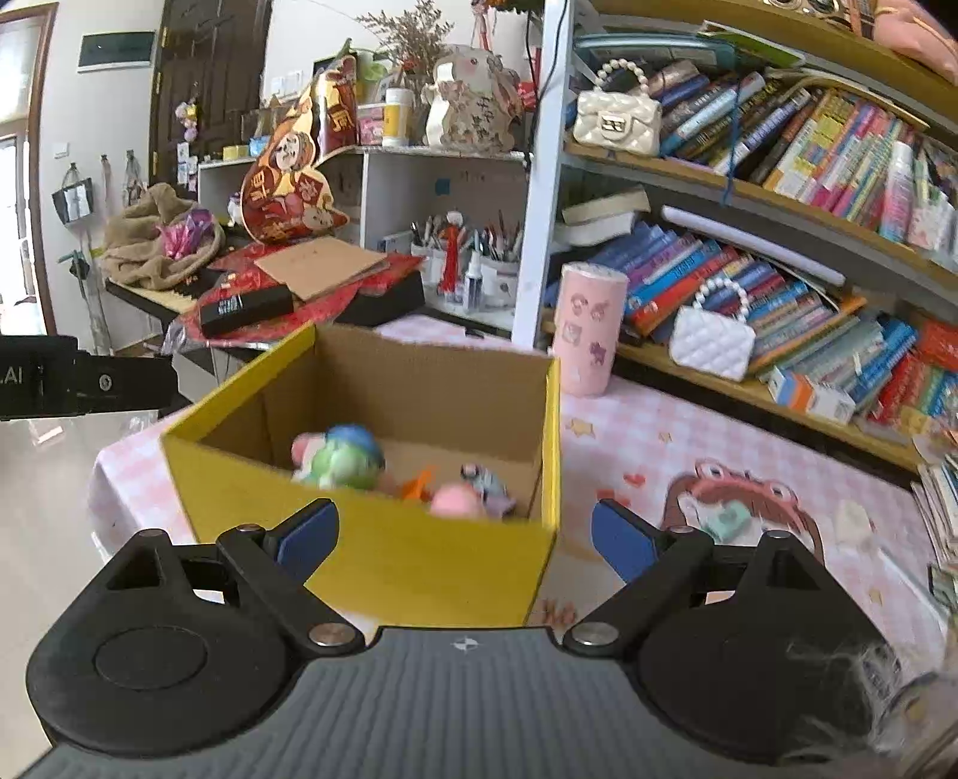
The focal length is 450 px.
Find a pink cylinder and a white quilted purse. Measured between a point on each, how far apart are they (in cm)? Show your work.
Pink cylinder: pixel (590, 307), depth ~ 54.8 cm
White quilted purse: pixel (710, 342), depth ~ 59.9 cm
Offset in the image plane ~ 21.3 cm
Depth offset = 59.9 - 54.8 = 5.1 cm
Straight-line distance = sqrt(offset in the image plane**2 + depth offset**2) = sqrt(21.3**2 + 5.1**2) = 21.9 cm
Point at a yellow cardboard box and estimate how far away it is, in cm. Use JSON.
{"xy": [440, 409], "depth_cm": 44.4}
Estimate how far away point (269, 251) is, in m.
0.934
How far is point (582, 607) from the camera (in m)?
0.303
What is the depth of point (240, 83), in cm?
128.9
